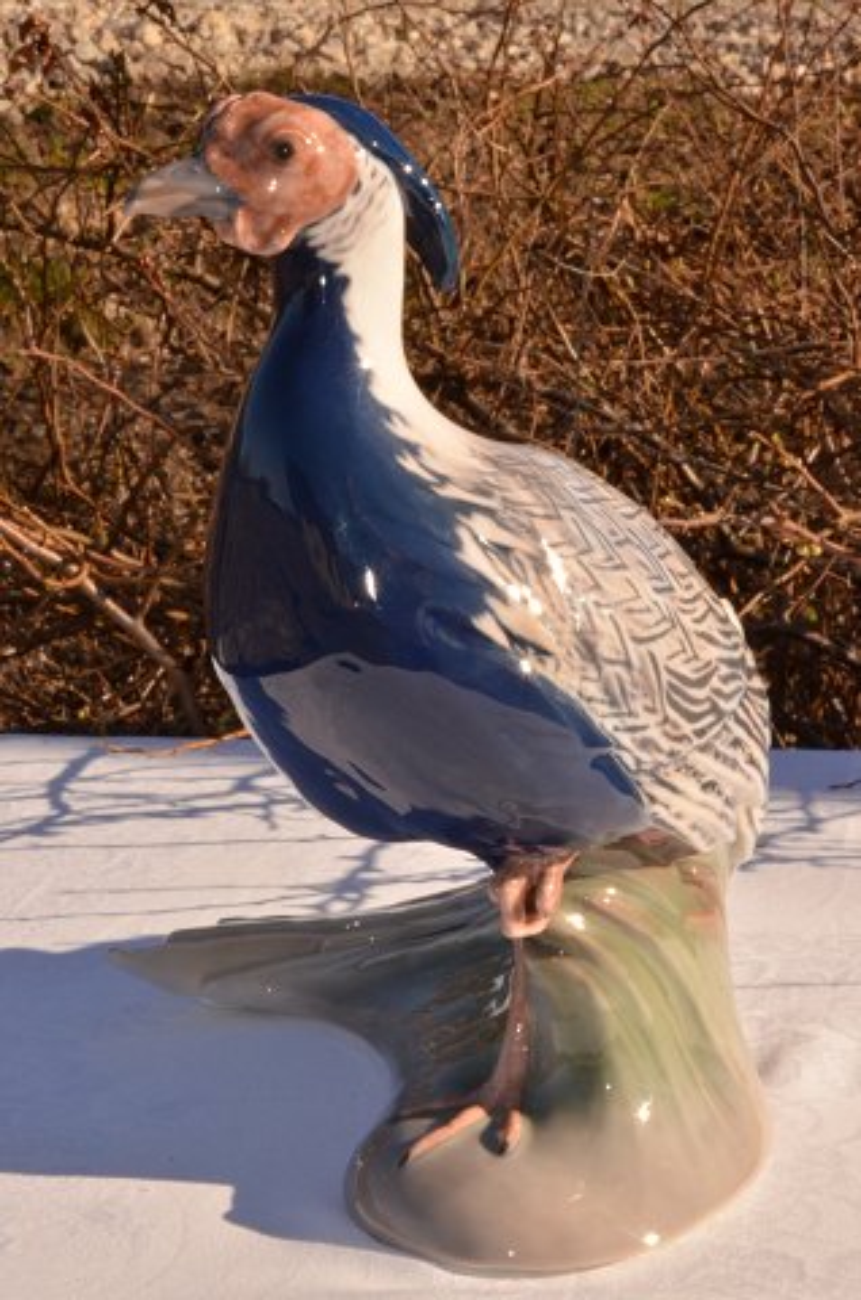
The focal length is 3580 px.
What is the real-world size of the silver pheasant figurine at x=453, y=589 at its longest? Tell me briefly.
It's about 0.300 m long.
